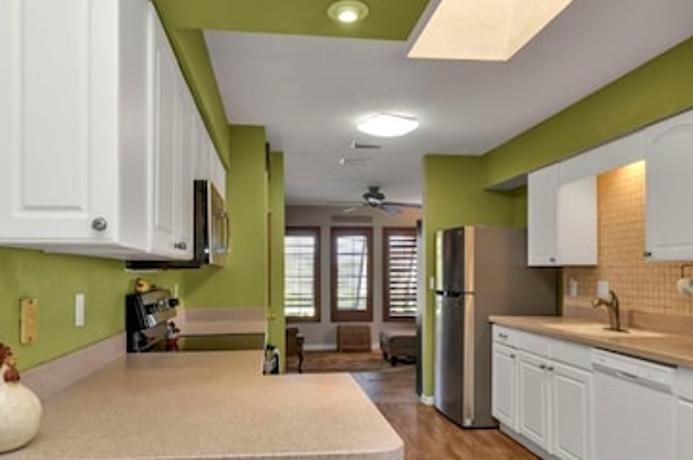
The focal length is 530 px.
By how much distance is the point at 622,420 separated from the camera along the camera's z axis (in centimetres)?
272

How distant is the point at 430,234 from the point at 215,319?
2308mm

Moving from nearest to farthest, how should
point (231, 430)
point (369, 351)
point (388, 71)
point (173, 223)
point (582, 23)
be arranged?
point (231, 430), point (173, 223), point (582, 23), point (388, 71), point (369, 351)

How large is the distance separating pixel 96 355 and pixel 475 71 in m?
2.47

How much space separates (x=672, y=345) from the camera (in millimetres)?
2668

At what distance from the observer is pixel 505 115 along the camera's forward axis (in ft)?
13.1

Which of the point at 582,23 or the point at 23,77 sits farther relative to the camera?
the point at 582,23

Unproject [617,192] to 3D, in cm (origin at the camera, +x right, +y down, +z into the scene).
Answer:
(191, -25, 384)

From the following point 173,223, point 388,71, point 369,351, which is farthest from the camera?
point 369,351

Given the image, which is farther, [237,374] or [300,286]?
[300,286]

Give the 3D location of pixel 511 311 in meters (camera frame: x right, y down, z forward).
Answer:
(1.37, 0.70, 4.44)

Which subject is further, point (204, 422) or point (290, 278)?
point (290, 278)

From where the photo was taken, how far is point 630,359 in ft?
8.81

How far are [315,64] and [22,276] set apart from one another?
201 cm

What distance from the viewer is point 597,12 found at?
243 cm

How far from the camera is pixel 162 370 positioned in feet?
6.62

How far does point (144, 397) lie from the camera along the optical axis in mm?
1561

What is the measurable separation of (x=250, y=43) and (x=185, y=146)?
852 mm

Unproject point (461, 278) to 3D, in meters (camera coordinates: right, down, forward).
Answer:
(0.96, 0.42, 4.44)

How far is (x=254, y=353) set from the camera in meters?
2.44

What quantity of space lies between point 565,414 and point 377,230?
592 cm

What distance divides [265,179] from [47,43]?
10.1ft

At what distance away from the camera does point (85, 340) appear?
6.26 ft
